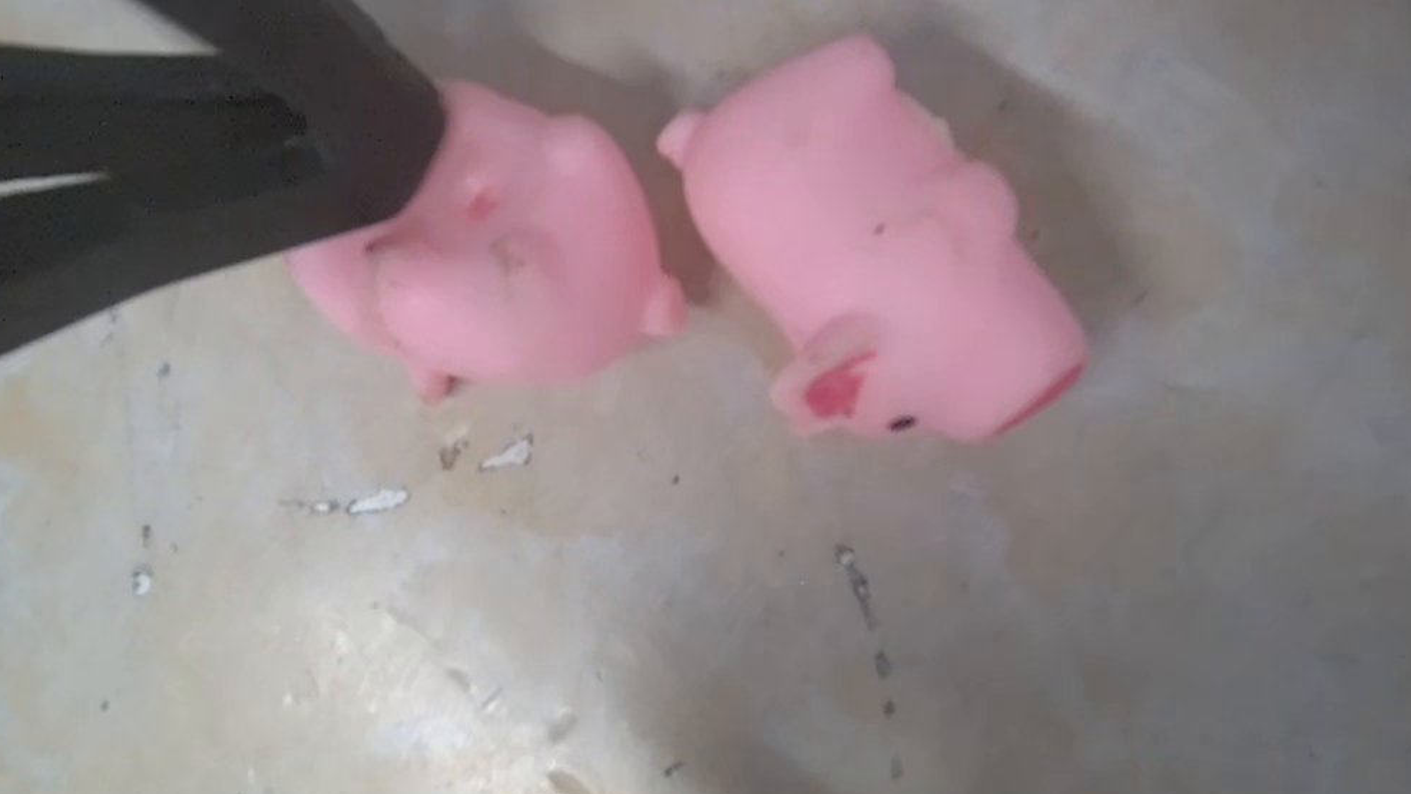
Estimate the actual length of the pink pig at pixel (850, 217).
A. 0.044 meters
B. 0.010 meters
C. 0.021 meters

A. 0.044 meters

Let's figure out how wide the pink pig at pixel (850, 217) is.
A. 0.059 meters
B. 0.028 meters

B. 0.028 meters

